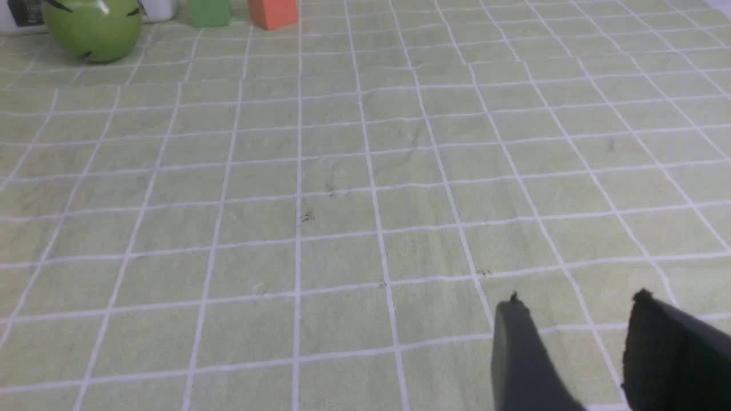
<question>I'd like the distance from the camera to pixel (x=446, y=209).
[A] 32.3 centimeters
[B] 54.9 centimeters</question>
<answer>A</answer>
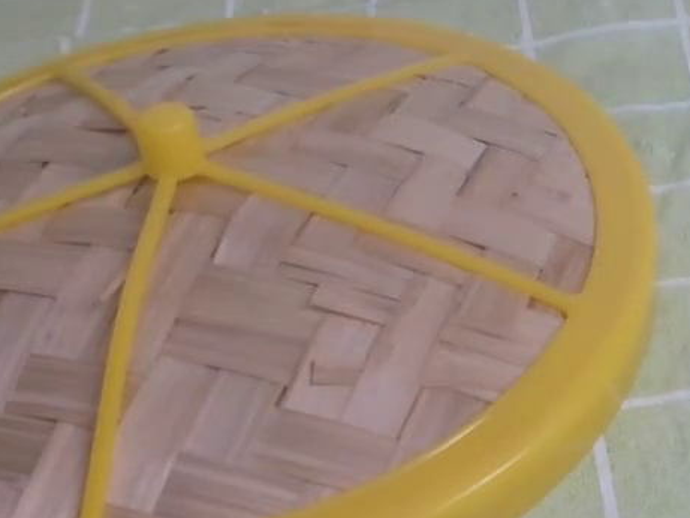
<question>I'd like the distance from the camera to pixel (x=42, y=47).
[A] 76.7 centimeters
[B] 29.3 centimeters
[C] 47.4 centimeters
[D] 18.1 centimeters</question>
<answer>C</answer>
